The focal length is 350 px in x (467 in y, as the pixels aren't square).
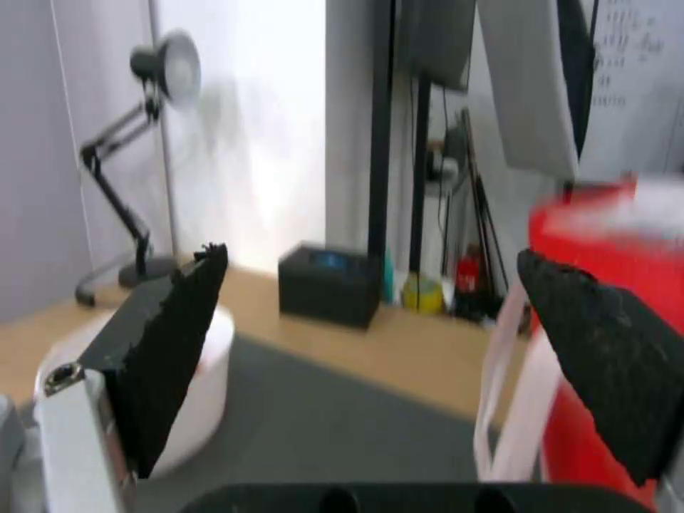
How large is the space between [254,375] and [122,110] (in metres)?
0.89

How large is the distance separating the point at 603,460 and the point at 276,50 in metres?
0.86

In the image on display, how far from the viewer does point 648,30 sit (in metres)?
2.21

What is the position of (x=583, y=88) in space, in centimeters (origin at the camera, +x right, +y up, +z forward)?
(85.2, 45.4, 122.3)

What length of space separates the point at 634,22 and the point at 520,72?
165.7cm

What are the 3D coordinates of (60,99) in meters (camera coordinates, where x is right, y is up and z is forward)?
(-0.940, 0.400, 1.148)

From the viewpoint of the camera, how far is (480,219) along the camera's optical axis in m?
2.50

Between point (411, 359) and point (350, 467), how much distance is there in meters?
0.24

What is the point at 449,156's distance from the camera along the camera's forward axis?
7.973ft

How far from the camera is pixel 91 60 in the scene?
1.09 meters

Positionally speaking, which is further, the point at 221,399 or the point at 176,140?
the point at 176,140

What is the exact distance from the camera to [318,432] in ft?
1.61

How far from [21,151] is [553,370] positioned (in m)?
1.41

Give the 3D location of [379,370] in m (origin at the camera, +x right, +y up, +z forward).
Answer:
(0.064, -0.148, 0.614)

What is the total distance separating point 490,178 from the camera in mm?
2689

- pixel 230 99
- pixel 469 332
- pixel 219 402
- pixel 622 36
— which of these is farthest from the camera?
pixel 622 36

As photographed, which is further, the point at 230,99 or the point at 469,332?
the point at 230,99

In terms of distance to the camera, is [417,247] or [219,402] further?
[417,247]

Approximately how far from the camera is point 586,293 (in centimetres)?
9.2

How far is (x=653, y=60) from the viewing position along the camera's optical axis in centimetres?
223.8

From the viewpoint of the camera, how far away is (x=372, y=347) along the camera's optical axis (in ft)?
2.22

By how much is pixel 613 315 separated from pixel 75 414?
0.383 feet

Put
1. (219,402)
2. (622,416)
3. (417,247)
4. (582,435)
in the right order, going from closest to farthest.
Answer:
(622,416)
(582,435)
(219,402)
(417,247)
